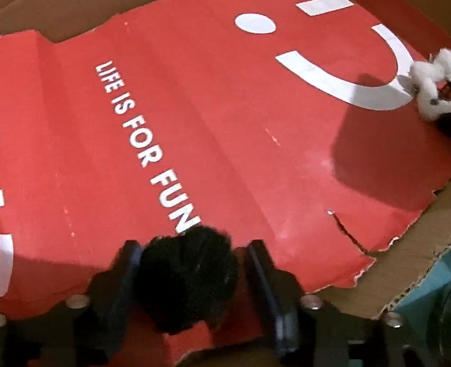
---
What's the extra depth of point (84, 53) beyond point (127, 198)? ~1.8 inches
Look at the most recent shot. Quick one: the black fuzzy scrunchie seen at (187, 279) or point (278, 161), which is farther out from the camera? point (278, 161)
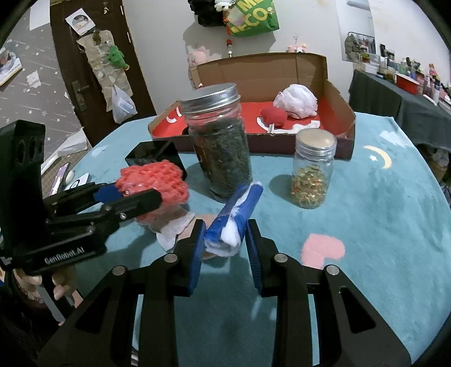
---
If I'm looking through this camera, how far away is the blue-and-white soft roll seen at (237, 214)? ~4.8 inches
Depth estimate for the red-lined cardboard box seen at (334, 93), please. ~9.9 inches
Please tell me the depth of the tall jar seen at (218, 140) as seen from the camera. ~6.0 inches
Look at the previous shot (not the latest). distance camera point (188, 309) ~3.7 inches
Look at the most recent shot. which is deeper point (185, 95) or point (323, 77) point (323, 77)
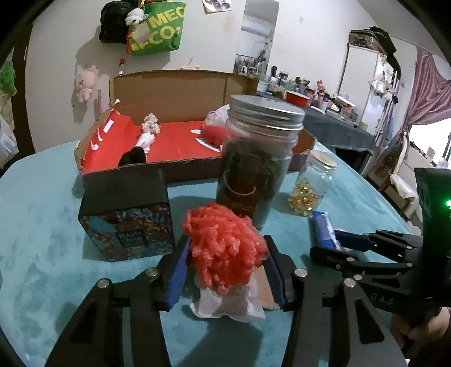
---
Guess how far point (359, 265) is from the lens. ~3.9 inches
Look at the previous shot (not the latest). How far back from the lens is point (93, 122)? ~38.9 inches
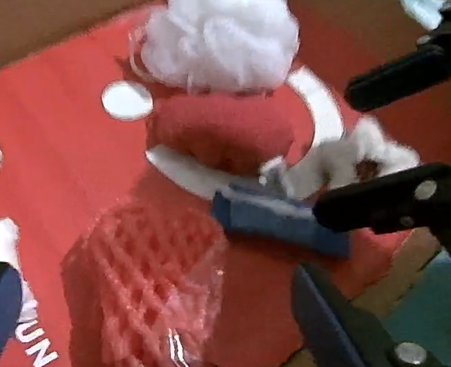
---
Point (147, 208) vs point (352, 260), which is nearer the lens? point (147, 208)
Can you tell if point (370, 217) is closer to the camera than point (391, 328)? yes
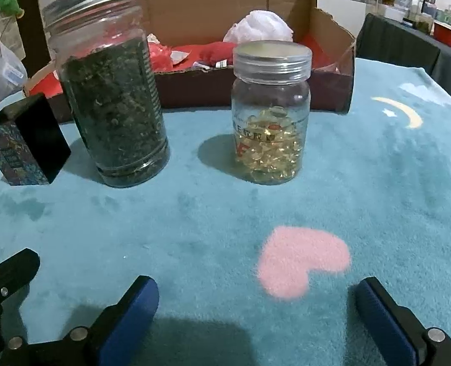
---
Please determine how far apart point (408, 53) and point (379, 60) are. ~9.7 inches
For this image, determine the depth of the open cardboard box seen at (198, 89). ~8.3 inches
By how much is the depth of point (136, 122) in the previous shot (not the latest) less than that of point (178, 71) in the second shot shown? 39.4 inches
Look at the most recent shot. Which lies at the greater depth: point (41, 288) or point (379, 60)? point (379, 60)
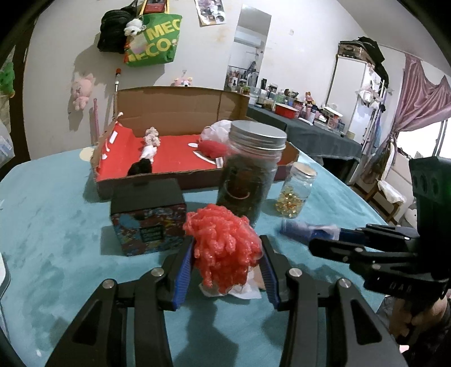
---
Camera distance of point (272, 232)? ~8.8 inches
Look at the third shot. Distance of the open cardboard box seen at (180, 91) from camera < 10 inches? no
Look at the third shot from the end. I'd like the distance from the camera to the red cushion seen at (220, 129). ~8.7 inches
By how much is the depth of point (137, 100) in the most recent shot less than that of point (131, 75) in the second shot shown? 34.1 inches
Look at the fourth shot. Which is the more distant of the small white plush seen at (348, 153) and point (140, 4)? point (140, 4)
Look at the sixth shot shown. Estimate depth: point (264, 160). ~5.9 inches
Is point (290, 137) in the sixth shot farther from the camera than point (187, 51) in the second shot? no
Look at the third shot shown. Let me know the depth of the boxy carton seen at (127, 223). ~4.0 inches
